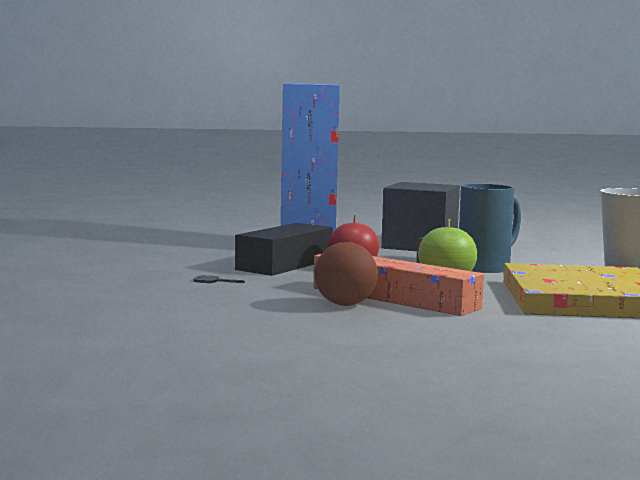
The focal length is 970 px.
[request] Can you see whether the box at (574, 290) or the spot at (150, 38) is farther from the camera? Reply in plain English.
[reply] Probably the spot at (150, 38).
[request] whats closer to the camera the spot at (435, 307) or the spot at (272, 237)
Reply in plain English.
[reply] The closer one is the spot at (435, 307).
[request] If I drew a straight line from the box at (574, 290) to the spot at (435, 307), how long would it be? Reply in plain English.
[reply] Somewhere around 14.7cm.
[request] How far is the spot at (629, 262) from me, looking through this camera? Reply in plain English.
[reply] Roughly 116.2cm.
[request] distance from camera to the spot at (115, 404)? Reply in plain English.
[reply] 69.4cm from the camera.
